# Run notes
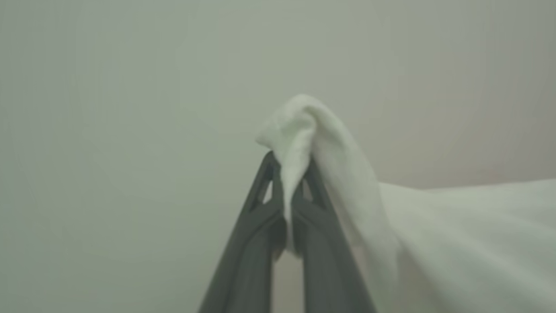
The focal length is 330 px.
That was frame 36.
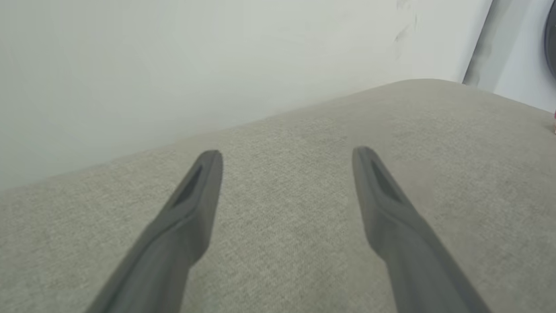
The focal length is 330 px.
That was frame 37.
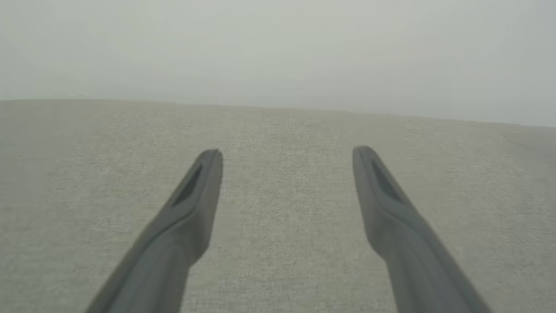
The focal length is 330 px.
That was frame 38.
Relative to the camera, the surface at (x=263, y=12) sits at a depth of 52.9 cm.
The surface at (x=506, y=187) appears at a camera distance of 32.2 cm.
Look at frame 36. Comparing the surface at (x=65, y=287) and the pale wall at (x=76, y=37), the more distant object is the surface at (x=65, y=287).
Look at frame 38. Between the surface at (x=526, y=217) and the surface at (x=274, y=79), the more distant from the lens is the surface at (x=274, y=79).
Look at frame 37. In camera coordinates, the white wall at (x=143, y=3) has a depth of 35.5 cm.
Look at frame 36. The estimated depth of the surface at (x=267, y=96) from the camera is 25.0 cm.
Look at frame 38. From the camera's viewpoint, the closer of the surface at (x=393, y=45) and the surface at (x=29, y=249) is the surface at (x=29, y=249).
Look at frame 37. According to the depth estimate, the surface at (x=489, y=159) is 27.4 cm from the camera.
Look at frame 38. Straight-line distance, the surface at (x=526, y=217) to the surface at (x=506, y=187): 4.1 cm.
